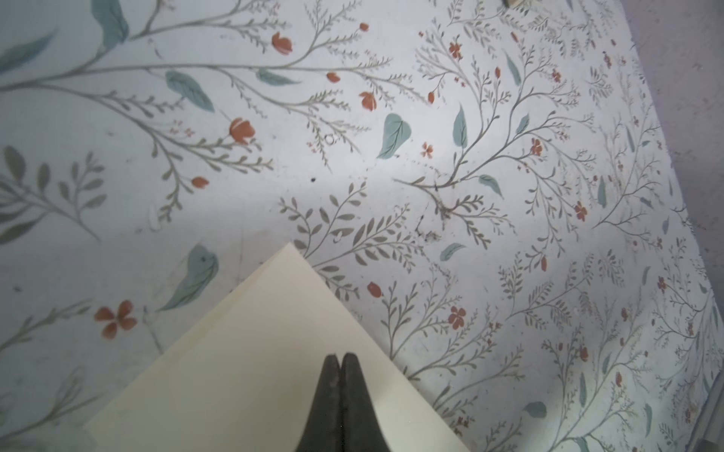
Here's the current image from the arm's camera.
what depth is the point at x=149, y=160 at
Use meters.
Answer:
Approximately 0.107 m
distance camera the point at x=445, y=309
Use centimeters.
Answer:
Approximately 15.8 cm
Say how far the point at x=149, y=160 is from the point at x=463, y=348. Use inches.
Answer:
Approximately 7.6 in
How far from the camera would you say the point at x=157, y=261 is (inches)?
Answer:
Approximately 4.1 in
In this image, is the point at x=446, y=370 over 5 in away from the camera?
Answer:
Yes
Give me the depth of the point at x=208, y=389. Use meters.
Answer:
Approximately 0.103 m
